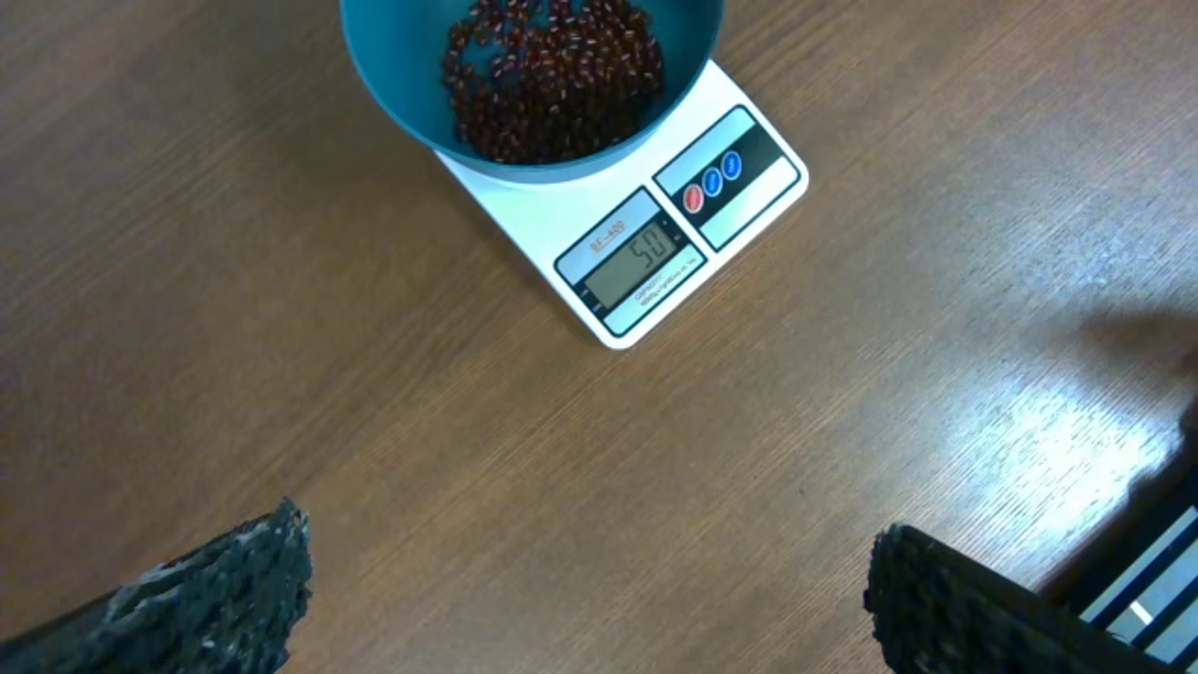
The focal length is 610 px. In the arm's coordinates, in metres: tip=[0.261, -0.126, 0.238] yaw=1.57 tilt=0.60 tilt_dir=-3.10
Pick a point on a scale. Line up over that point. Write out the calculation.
Scale: at (629, 233)
Where the gripper would land: (610, 460)
Gap right in the image ≈ 0.009 m
Gap up in the image ≈ 0.124 m
Image right, in the arm's axes = (cos(yaw), sin(yaw)) = (cos(1.57), sin(1.57)) = (0.001, 1.000)
Image up, in the arm's axes = (-sin(yaw), cos(yaw)) = (-1.000, 0.001)
Move = gap right * image right + gap up * image up = 0.009 * (0.001, 1.000) + 0.124 * (-1.000, 0.001) = (-0.124, 0.009) m
Target = tip + move = (0.261, -0.126) + (-0.124, 0.009) = (0.137, -0.117) m
Distance to move = sqrt((-0.124)^2 + 0.009^2) = 0.124 m
Already lined up (within 0.02 m)? 0.124 >= 0.02, so no
